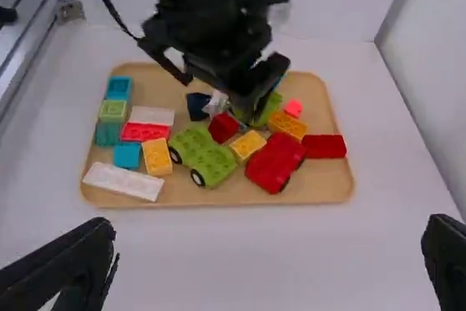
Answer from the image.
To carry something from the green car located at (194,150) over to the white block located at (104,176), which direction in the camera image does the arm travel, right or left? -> left
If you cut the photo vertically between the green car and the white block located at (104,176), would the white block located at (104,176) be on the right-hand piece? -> no
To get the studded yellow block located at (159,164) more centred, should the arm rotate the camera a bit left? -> yes
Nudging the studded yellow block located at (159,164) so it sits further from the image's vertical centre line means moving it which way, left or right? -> left
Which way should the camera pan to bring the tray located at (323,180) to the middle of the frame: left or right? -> right
